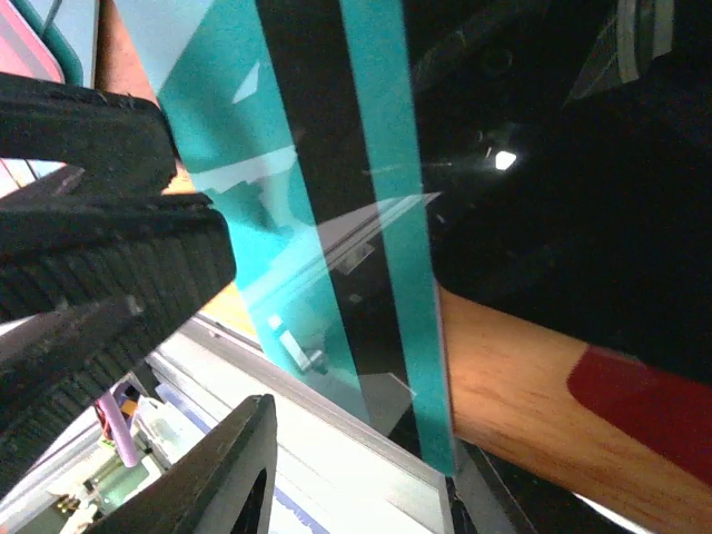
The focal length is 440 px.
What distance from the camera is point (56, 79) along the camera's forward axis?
9.3 cm

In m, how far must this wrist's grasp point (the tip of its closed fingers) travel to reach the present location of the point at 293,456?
0.06

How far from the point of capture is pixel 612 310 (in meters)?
0.04

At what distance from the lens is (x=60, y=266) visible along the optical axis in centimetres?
4.7

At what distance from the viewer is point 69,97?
67 mm

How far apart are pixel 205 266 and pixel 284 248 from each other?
14 millimetres

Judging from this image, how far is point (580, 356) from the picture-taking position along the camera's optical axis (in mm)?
44

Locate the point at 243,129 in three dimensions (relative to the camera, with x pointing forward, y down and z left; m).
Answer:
(0.062, -0.019, 0.016)

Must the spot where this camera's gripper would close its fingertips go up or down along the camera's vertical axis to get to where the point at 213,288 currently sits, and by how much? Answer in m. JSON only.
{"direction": "up", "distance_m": 0.030}

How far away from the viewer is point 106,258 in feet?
0.17

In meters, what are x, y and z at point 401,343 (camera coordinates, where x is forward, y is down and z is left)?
(0.064, 0.012, -0.007)

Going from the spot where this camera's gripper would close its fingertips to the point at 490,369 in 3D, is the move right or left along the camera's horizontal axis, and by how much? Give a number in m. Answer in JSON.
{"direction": "right", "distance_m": 0.017}

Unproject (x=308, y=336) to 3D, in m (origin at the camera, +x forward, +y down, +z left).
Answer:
(0.083, 0.014, 0.008)

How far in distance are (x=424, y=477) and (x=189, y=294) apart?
0.07 m

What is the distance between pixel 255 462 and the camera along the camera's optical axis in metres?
0.08

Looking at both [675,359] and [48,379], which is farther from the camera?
[48,379]

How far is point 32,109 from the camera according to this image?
6.4 cm

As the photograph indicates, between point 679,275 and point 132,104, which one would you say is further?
point 132,104

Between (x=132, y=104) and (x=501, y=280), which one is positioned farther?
(x=132, y=104)

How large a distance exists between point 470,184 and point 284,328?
0.06 meters

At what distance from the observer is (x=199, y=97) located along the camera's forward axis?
0.07m

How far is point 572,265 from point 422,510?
87mm

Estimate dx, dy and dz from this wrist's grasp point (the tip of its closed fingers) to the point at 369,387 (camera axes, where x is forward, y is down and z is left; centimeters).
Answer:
(-1.7, -1.2, -0.2)

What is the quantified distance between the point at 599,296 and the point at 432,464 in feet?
0.18

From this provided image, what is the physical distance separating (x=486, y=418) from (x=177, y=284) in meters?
0.05
